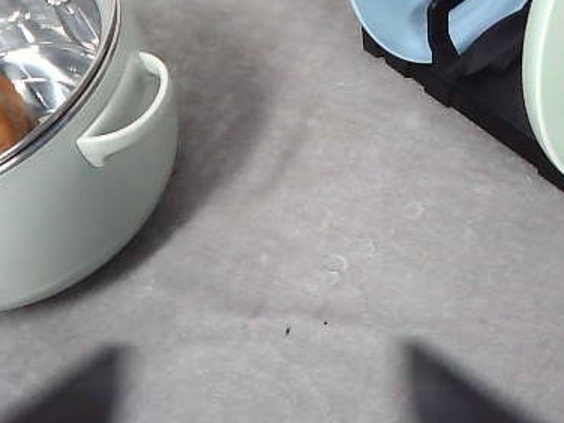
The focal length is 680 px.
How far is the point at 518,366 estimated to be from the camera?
1.271 ft

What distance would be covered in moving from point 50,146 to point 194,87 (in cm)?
20.6

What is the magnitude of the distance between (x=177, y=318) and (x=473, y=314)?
183 millimetres

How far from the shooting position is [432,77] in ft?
1.62

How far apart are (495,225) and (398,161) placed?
8.1cm

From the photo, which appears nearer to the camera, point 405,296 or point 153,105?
point 153,105

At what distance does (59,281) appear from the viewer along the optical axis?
0.43 metres

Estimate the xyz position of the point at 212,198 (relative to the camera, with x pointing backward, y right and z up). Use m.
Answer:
(-0.486, -0.050, 0.009)

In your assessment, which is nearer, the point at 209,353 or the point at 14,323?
the point at 209,353

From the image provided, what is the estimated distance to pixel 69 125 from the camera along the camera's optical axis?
1.207 ft

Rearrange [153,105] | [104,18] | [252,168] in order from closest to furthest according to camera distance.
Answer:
[153,105]
[104,18]
[252,168]

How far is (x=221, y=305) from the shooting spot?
0.43 metres

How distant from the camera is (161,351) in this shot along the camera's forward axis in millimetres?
424

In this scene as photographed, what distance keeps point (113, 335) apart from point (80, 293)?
0.142 feet

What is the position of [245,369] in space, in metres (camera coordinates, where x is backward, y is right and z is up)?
(-0.407, -0.022, -0.095)

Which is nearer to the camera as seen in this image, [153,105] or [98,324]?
[153,105]

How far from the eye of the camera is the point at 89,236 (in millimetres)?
416

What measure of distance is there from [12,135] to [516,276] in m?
0.33

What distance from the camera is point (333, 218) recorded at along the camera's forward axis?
1.510 ft

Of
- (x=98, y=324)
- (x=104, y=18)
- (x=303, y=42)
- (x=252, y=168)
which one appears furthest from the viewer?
(x=303, y=42)

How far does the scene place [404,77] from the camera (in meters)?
0.52

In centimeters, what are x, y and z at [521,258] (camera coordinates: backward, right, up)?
(-42.4, 14.7, -2.9)

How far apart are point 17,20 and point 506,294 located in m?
0.39
